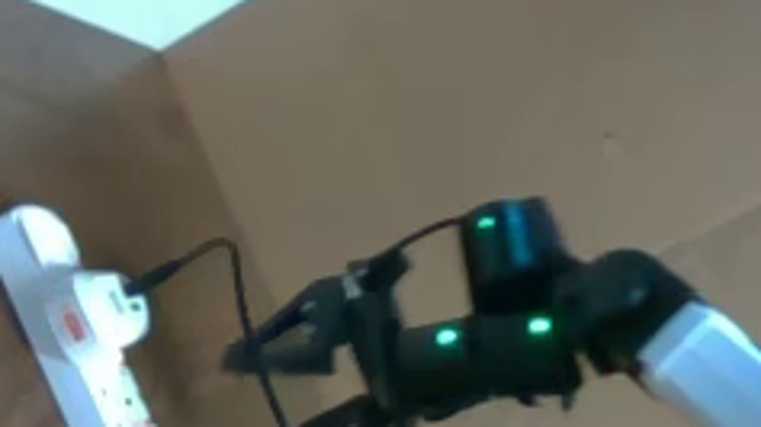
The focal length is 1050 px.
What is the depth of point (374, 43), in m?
1.021
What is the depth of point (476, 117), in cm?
99.6
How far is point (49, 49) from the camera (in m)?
0.851
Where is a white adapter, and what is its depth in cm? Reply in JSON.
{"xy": [81, 316], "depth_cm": 61.0}
